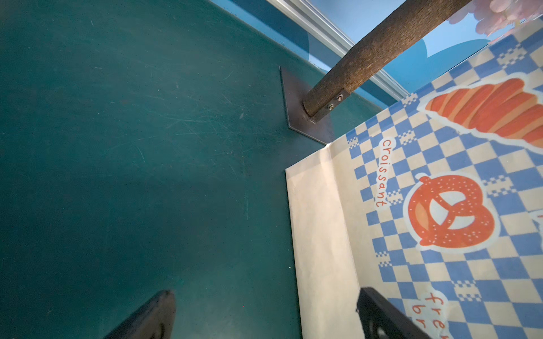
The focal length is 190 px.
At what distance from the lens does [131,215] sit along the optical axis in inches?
6.12

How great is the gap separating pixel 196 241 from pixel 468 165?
22.0cm

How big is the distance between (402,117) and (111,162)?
0.835ft

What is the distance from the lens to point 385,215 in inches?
6.57

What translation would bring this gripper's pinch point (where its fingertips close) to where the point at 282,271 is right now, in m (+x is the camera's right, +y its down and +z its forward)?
(0.018, 0.049, 0.126)

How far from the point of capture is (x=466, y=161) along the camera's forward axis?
0.435ft

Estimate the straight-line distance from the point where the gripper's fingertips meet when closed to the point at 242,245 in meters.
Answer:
0.112

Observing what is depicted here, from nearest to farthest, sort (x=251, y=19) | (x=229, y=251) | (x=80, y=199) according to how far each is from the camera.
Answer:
(x=80, y=199)
(x=229, y=251)
(x=251, y=19)

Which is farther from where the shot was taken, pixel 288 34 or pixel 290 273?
pixel 288 34

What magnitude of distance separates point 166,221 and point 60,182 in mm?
76

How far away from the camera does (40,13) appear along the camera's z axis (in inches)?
6.60

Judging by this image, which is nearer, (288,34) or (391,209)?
(391,209)

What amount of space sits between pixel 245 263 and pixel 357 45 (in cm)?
33.2

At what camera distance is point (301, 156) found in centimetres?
31.4

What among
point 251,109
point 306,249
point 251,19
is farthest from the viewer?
point 251,19

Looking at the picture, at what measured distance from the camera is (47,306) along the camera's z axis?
115mm

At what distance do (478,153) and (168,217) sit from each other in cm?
24.2

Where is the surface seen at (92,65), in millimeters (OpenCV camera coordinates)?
(-163, -101, 177)

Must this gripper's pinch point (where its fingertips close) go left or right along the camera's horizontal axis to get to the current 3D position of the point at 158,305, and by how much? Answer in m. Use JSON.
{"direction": "left", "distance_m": 0.049}

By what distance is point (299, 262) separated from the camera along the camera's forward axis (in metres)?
0.223

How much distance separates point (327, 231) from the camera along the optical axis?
0.201 metres

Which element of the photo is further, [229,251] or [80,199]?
[229,251]

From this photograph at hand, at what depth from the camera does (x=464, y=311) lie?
0.395 feet

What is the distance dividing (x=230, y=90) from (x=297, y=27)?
0.766ft

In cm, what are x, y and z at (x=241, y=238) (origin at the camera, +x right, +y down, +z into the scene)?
(-2.7, 5.9, 20.5)

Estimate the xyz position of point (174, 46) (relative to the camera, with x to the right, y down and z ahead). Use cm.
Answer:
(-11.8, -15.9, 24.0)

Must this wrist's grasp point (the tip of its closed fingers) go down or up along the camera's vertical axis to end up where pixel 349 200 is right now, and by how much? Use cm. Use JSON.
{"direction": "up", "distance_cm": 3.1}
